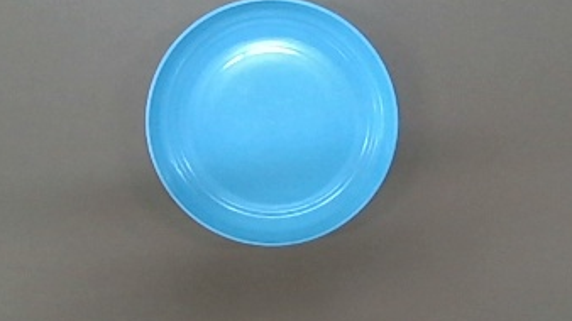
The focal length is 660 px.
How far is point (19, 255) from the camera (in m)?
0.554
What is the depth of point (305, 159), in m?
0.539
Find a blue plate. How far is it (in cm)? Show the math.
Location: (271, 108)
Opposite edges: (146, 120), (396, 120)
Span in pixels = 396 - 146 = 250 px
True span: about 19.7 cm
Depth = focal length * true span / span in pixels = 660 * 19.7 / 250 = 52.0 cm
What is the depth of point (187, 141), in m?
0.531
